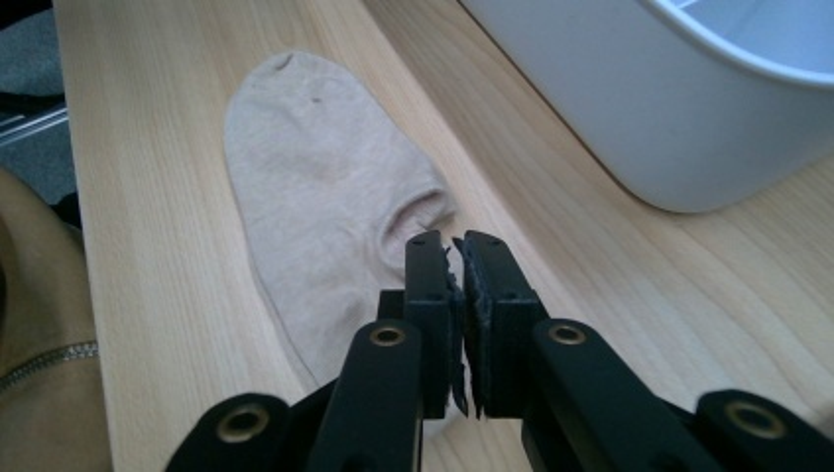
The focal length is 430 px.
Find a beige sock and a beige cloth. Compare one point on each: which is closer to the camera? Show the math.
Beige sock: at (339, 187), depth: about 19.1 cm
Beige cloth: at (54, 421), depth: about 17.0 cm
Depths: 17.0 < 19.1
Answer: beige cloth
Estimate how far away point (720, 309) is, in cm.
15.5
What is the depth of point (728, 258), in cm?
16.2
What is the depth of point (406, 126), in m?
0.202
